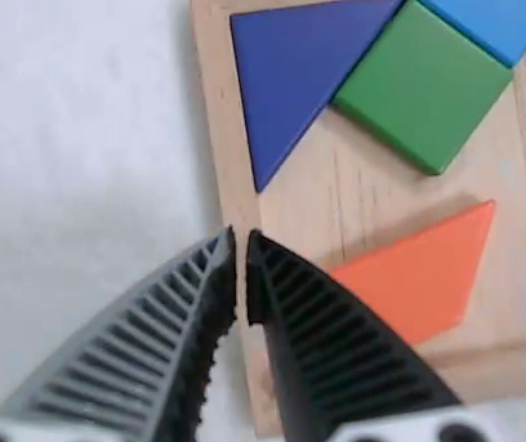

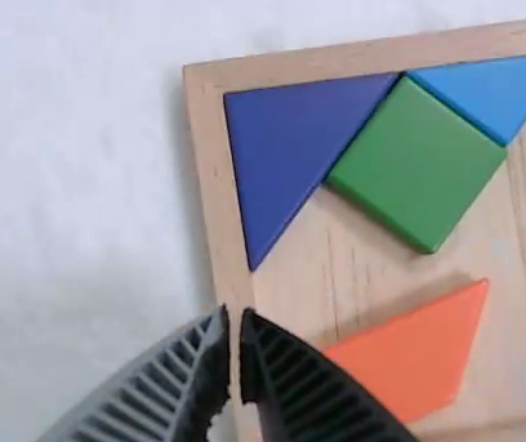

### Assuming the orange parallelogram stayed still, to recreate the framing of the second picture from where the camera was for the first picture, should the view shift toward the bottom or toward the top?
toward the top

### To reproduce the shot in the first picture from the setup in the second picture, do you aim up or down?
down

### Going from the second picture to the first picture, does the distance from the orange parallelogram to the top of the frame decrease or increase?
decrease

